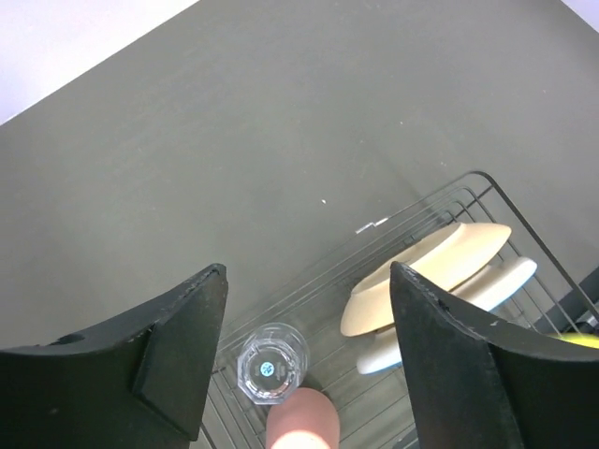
the dish rack seen at (371, 402) lateral side vs the fingertips: Right
the tan plate seen at (450, 254) left/right of gripper: Right
gripper approach offset of the dish rack seen at (371, 402): 1.7 in
the tan plate seen at (450, 254) forward separation from fingertips along the approach axis: 4.0 in
